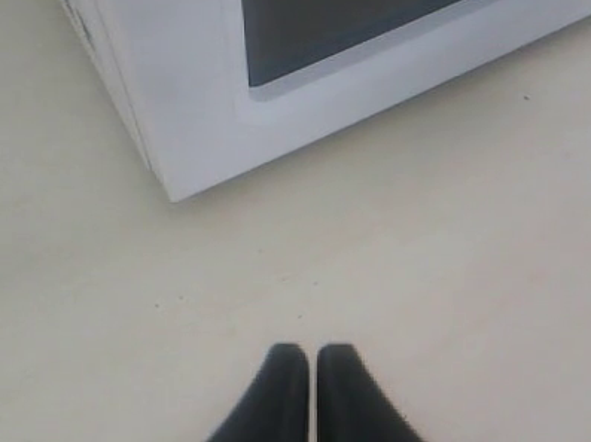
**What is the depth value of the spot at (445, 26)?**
Estimated at 41.6 cm.

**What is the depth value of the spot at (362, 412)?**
Estimated at 9.0 cm.

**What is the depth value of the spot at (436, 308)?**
Estimated at 41.2 cm.

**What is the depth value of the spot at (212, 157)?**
Estimated at 40.2 cm.

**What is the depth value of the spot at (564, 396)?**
Estimated at 38.6 cm.

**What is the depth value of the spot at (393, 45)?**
Estimated at 40.6 cm.

